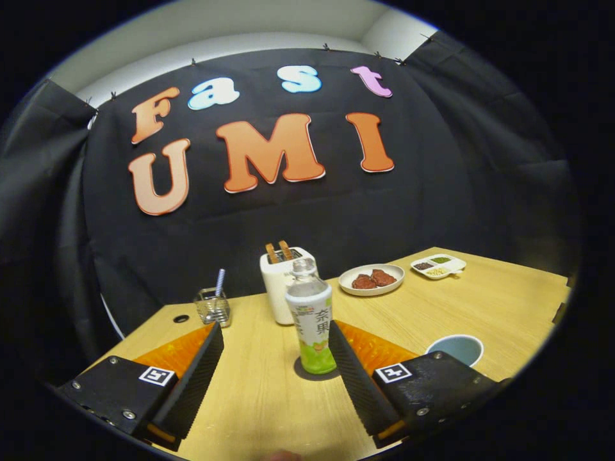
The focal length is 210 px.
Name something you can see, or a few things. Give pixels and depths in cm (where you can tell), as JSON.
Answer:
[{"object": "pale blue cup", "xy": [456, 349]}, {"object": "wooden table", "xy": [257, 397]}, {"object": "white toaster", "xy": [280, 288]}, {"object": "small juice bottle", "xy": [311, 324], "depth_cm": 21.1}, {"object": "straw", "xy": [220, 283], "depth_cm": 53.5}, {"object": "dark round coaster", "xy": [309, 376], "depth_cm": 22.7}]

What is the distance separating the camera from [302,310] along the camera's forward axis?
20.7 centimetres

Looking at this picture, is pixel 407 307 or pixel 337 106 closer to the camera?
pixel 407 307

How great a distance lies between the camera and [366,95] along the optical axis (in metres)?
0.738

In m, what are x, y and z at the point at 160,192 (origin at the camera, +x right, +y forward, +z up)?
(-0.522, 0.612, 0.168)

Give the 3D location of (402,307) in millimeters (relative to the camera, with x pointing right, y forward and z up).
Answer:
(209, 389, -181)

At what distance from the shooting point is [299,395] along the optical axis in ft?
0.614

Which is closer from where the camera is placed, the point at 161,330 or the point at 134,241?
the point at 161,330

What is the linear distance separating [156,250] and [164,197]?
223 mm

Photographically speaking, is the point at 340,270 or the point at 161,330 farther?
the point at 340,270

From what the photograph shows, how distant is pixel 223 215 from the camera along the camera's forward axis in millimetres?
647

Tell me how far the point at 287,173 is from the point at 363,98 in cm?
57.0

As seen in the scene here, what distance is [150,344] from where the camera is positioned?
316mm

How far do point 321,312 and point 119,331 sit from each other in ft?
3.151

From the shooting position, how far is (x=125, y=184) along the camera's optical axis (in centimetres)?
57.8

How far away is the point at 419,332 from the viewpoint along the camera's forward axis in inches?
11.17

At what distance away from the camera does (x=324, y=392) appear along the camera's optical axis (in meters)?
0.190

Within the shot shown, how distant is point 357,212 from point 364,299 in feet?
1.206
